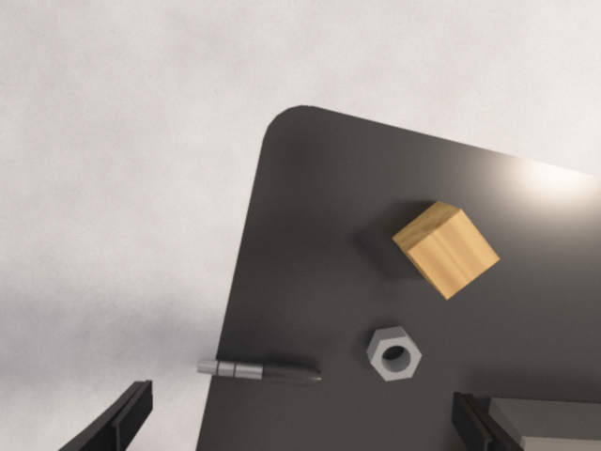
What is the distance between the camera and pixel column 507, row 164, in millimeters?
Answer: Pixel column 507, row 164 sits about 162 mm away.
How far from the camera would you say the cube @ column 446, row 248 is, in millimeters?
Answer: About 143 mm from the camera.
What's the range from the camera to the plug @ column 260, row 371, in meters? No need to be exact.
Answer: Looks like 0.17 m.
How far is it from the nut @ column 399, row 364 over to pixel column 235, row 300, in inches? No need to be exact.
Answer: Best guess: 3 in.
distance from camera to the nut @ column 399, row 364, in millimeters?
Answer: Estimated at 173 mm.
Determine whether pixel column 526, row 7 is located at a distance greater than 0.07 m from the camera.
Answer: yes
